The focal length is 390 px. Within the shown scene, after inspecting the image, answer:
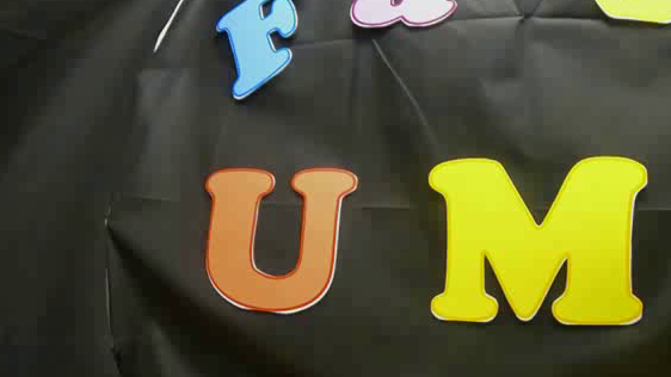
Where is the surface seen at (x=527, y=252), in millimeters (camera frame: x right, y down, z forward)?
(275, 105, 496)

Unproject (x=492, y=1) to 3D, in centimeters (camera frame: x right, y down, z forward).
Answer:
(24.9, -39.8, 58.2)

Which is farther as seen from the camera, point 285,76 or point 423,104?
point 285,76

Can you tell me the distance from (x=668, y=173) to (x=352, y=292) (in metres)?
0.56

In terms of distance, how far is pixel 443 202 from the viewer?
22.29 inches

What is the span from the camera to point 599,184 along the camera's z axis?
0.46 meters

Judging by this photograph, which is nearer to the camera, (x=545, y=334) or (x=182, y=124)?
(x=545, y=334)

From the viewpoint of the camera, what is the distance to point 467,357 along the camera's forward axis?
0.51m

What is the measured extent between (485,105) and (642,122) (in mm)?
261

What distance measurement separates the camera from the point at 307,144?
692 mm

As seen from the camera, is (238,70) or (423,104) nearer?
(423,104)

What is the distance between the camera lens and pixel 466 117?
57.8 cm

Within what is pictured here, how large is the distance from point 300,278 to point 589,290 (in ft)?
1.53

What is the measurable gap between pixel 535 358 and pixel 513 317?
0.08 m

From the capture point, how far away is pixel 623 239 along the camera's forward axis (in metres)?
0.44

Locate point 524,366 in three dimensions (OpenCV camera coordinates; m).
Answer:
(0.272, 0.311, 0.469)

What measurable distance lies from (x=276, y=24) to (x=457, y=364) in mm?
816

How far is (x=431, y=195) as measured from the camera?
0.58 meters

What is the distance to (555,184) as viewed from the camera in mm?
494

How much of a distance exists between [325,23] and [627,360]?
2.934ft

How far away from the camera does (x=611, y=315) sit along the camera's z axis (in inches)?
16.71
